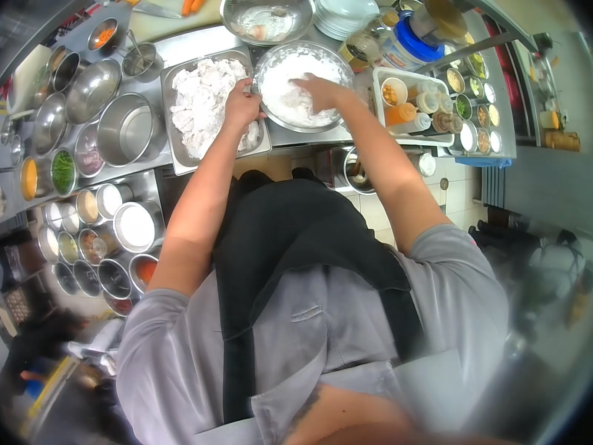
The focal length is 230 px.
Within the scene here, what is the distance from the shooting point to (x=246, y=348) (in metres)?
0.178

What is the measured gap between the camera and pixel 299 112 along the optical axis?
1.842ft

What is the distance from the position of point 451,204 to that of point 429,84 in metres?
1.669

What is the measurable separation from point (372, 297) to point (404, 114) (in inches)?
20.38

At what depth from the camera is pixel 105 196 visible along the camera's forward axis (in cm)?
54.8

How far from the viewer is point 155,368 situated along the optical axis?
148 mm

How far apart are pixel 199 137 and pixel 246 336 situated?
1.749ft

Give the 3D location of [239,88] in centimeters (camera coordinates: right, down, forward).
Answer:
(-12.4, -29.5, 43.1)

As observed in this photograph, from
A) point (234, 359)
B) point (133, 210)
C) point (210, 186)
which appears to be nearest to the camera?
point (234, 359)

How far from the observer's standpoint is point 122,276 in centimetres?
66.7

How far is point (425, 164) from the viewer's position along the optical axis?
136.3 cm

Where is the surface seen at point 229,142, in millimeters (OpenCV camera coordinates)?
(-128, -154, 406)

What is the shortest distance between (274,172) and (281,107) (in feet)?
2.684

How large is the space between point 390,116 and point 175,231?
0.607 metres

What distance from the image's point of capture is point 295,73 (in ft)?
1.743

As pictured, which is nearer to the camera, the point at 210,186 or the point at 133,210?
the point at 210,186

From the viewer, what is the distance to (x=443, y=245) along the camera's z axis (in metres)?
0.244

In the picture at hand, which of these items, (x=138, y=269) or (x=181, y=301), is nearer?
(x=181, y=301)

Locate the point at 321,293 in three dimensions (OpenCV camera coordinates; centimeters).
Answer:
(2.6, 7.4, 22.9)

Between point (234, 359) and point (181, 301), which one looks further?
point (181, 301)

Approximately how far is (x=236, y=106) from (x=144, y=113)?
378 millimetres

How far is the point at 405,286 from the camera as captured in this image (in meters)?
0.203

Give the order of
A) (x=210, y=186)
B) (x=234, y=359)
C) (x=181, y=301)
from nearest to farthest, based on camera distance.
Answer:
(x=234, y=359) → (x=181, y=301) → (x=210, y=186)
